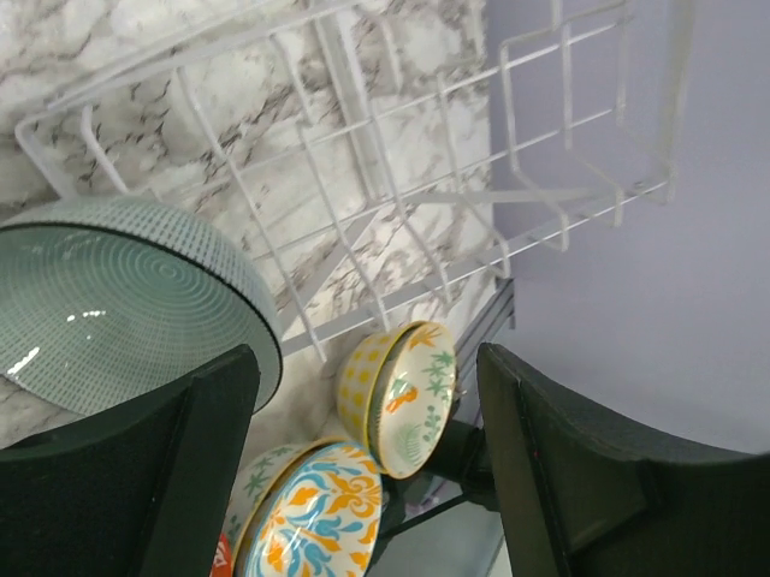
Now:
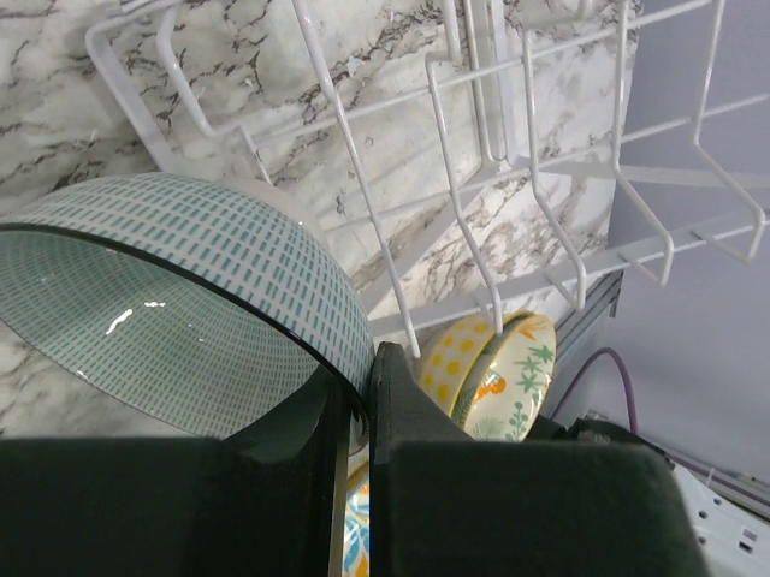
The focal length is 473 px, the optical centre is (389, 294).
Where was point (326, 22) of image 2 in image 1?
[218, 95]
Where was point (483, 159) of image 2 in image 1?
[366, 198]
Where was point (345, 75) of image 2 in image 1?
[238, 136]
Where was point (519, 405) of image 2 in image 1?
[431, 408]
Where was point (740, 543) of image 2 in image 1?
hidden
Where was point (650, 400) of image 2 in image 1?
hidden
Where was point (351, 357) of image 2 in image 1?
moved
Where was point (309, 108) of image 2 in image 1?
[210, 165]
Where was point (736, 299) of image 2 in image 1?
[605, 298]
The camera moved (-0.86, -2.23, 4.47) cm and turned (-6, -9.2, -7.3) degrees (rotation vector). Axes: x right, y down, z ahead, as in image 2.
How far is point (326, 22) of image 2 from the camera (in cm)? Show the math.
In image 1: (218, 95)
Lens distortion: small
Without the rotation = (218, 95) rotated by (6, 9.2, 7.3) degrees = (323, 27)
Disparity in y = 27 - 22 = 5 px, too small to triangulate
Depth: about 20.1 cm
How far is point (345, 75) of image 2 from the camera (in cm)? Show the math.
In image 1: (238, 136)
Lens distortion: small
Without the rotation = (238, 136) rotated by (6, 9.2, 7.3) degrees = (338, 72)
Disparity in x = 338 - 345 = -7 px, too small to triangulate
Depth: about 21.7 cm
